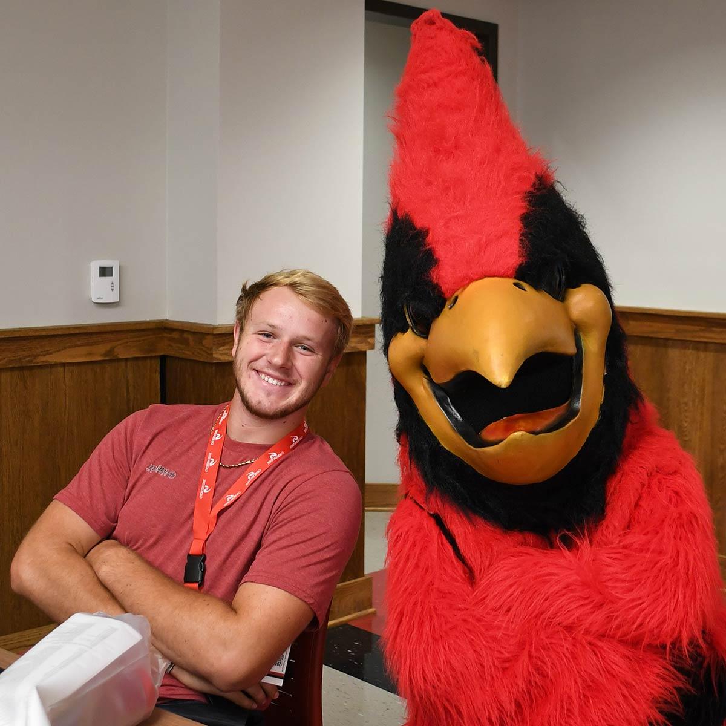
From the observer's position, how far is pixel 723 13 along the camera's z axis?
333 cm

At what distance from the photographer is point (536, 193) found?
1.40 m

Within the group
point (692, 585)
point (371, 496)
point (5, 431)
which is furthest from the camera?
point (371, 496)

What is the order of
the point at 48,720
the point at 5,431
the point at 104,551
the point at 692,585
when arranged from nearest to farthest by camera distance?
1. the point at 48,720
2. the point at 692,585
3. the point at 104,551
4. the point at 5,431

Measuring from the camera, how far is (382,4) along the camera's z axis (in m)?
3.26

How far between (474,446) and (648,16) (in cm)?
281

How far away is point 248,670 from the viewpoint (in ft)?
4.28

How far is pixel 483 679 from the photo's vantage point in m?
1.25

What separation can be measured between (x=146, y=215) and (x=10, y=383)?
0.65 meters

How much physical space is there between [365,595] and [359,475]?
414 mm

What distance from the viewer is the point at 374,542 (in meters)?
3.96

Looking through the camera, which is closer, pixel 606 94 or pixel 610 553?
pixel 610 553

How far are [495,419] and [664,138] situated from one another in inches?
102

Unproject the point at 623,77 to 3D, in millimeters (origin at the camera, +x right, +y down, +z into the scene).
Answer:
(1020, -1117, 3639)

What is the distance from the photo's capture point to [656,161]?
11.7 ft

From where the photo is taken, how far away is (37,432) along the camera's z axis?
262 centimetres

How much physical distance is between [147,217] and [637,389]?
1.81m

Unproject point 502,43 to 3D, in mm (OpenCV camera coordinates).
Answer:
(581, -1332, 3871)

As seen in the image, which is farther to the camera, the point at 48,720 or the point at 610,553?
the point at 610,553

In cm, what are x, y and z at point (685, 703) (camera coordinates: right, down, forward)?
(44, 46, 126)

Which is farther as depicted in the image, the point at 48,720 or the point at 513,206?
the point at 513,206

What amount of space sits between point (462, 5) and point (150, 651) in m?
3.11

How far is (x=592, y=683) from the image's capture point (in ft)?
3.99
